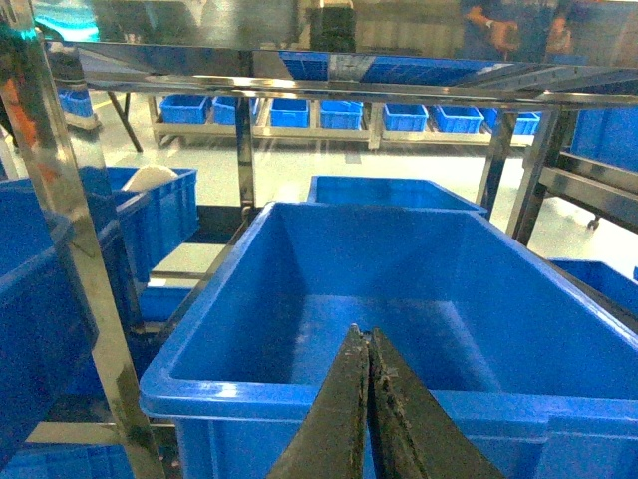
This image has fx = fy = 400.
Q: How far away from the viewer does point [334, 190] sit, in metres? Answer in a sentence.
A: Point [334, 190] has a depth from the camera of 1.101 metres.
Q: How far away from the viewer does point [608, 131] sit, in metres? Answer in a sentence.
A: Point [608, 131] has a depth from the camera of 0.923 metres.
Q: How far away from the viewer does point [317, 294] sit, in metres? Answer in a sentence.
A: Point [317, 294] has a depth from the camera of 0.717 metres.
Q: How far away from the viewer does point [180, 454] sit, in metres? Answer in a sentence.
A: Point [180, 454] has a depth from the camera of 0.256 metres.
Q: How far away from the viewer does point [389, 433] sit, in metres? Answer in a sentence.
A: Point [389, 433] has a depth from the camera of 0.072 metres.
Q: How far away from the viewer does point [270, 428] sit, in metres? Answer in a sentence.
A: Point [270, 428] has a depth from the camera of 0.241 metres.
